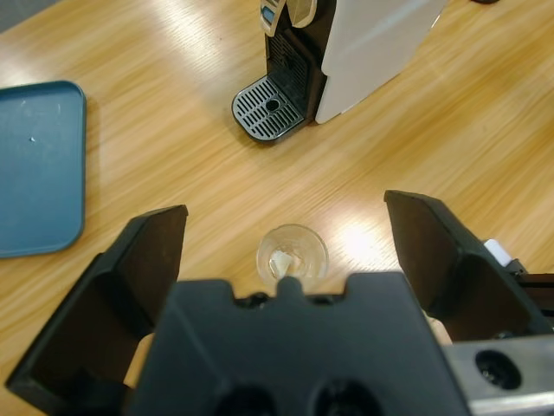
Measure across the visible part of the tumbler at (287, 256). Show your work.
Actual span ≈ 9.4 cm
Endpoints: (256, 256), (328, 258)
Apparent span = sqrt((328 - 256)^2 + (258 - 256)^2) = 72 px
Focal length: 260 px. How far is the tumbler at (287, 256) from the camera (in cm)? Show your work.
Distance from the camera = focal length * actual span / apparent span = 260 * 9.4 / 72 = 33.9 cm
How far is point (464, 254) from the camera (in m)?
0.074
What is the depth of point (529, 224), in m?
0.371
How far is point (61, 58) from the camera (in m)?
0.367
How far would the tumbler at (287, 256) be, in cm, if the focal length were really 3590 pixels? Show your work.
Distance from the camera = focal length * actual span / apparent span = 3590 * 9.4 / 72 = 468.7 cm
